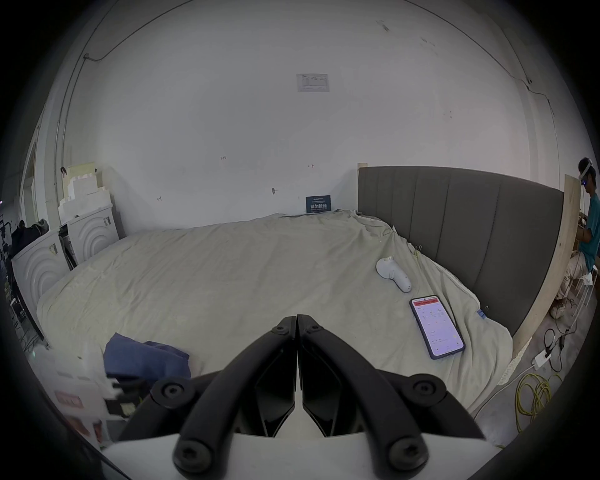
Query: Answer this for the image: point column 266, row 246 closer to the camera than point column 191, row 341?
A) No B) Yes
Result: A) No
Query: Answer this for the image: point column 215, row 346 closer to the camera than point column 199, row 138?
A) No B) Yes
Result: B) Yes
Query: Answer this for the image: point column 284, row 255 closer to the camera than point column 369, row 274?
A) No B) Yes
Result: A) No
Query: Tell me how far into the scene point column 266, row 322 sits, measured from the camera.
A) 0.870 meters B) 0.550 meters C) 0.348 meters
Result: C) 0.348 meters
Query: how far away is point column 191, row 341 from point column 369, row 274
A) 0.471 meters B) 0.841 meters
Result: A) 0.471 meters
